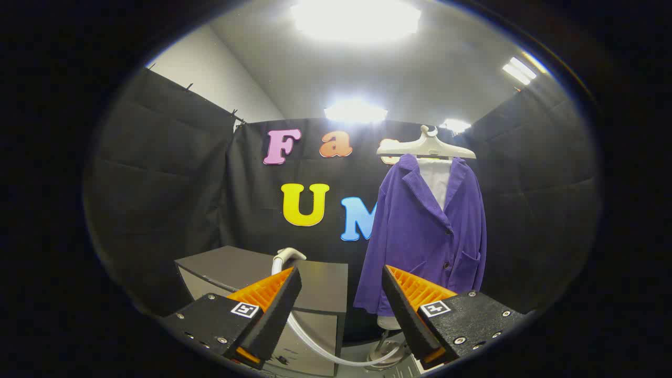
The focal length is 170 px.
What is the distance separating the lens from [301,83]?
1878 mm

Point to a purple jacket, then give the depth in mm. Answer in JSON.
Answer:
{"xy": [428, 233], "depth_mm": 425}

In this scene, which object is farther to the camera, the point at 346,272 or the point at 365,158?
the point at 365,158

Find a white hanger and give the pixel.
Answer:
[426, 147]

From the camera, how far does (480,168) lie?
80.0 centimetres

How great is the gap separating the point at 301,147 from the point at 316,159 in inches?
6.04

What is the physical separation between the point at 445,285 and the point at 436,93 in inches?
110.91

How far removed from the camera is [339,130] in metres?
1.130

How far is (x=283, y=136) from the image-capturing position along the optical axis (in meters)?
1.079

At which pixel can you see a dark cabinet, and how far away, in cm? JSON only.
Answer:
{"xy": [247, 273], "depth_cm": 37.1}

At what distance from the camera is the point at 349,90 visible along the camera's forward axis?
210.9cm

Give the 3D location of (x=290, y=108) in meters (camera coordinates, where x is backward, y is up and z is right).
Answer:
(-2.558, 1.744, -0.893)

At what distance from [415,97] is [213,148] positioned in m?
2.746

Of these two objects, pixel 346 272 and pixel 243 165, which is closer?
pixel 346 272

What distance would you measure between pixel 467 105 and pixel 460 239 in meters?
3.052

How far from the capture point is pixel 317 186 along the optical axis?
1.051 metres

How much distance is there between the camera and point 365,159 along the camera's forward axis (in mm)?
1084

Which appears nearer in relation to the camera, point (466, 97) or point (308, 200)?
point (308, 200)

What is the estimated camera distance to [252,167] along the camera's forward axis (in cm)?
98.9

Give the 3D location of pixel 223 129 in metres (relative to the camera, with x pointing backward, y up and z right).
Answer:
(-0.904, 0.524, -0.812)
